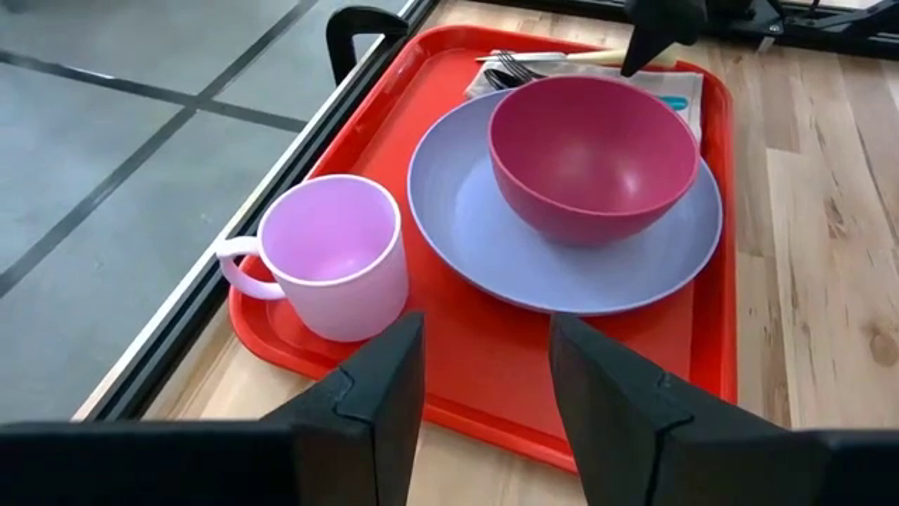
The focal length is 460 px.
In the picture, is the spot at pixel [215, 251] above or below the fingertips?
above

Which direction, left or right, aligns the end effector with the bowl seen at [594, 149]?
right

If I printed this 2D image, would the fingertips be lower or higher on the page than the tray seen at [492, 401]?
higher

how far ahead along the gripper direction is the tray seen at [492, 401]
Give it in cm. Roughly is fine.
approx. 15 cm

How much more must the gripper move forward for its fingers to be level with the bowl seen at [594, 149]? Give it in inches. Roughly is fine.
approx. 12 in

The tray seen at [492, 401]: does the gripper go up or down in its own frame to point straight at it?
down

